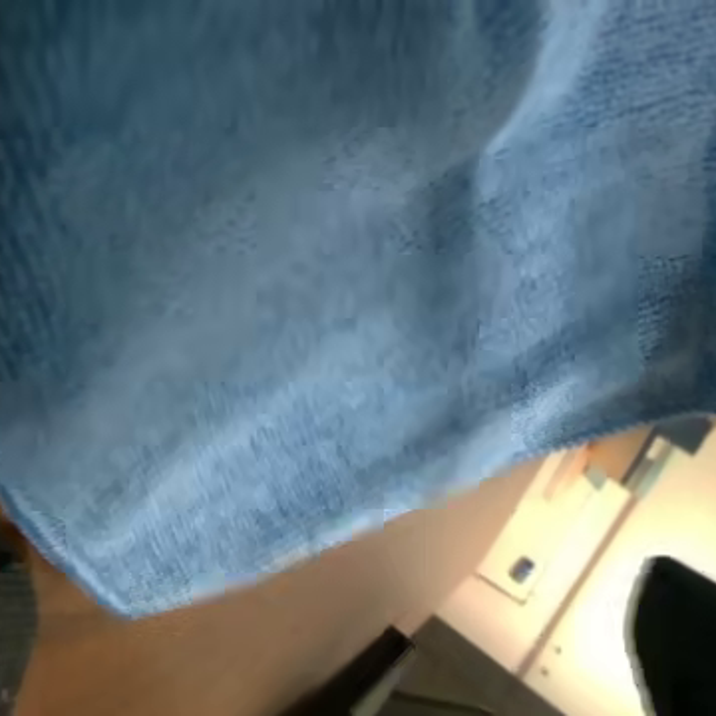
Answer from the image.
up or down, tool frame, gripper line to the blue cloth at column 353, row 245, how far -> Target offset 4.5 cm up.
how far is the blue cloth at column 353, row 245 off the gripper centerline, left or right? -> 0.5 cm right, more or less.
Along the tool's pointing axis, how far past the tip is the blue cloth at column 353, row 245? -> Roughly 2.3 cm ahead of the tips.
